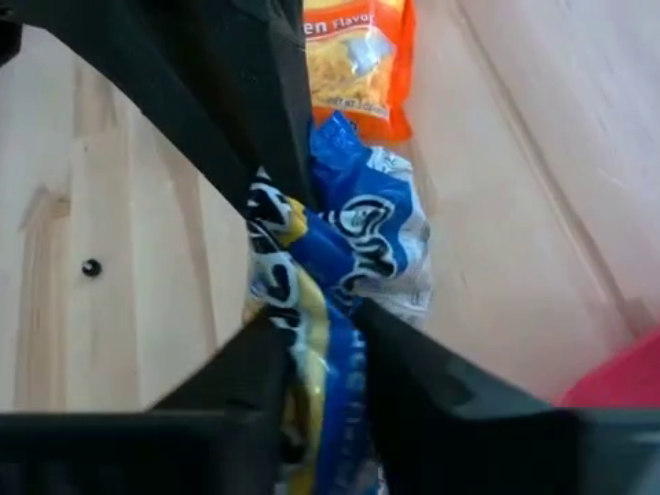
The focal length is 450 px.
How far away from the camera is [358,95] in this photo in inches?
9.18

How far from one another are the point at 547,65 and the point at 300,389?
0.247 meters

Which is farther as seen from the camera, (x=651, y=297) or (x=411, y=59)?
(x=411, y=59)

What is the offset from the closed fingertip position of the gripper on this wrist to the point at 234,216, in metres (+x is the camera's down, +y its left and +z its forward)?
(-0.036, 0.055, 0.141)

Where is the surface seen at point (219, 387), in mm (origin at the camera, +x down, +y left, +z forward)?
(20, 16, 64)

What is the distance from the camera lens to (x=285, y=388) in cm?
8.2

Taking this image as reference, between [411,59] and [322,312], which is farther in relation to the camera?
[411,59]

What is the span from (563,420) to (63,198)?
307mm

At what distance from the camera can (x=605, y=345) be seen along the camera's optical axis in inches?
7.91

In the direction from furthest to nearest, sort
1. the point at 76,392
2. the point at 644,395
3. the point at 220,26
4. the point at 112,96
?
the point at 112,96 > the point at 76,392 > the point at 644,395 > the point at 220,26

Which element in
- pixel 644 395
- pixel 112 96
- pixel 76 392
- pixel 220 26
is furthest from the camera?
pixel 112 96

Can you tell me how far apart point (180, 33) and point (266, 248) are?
0.132 feet

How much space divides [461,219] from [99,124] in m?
0.242

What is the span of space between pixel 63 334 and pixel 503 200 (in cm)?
24.8

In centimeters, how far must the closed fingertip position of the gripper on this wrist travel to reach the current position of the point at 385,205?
3.6

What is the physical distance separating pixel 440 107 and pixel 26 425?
0.835 ft

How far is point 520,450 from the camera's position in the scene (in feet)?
0.147

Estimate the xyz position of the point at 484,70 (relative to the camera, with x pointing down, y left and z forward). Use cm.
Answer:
(-9.9, -8.6, 25.9)

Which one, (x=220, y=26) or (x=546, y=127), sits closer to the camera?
(x=220, y=26)

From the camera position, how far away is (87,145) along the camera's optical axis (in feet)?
0.944

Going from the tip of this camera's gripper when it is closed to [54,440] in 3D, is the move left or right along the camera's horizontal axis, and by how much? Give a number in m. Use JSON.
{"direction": "left", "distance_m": 0.022}

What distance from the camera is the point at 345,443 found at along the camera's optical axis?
8.2 centimetres

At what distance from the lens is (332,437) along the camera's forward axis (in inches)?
3.18

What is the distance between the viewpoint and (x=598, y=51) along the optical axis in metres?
0.253

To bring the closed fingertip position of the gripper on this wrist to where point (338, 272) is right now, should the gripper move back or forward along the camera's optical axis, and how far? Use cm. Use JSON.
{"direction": "back", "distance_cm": 2.3}

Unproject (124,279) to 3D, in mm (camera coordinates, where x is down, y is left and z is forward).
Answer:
(19, 118, 246)

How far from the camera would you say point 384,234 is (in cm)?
8.8
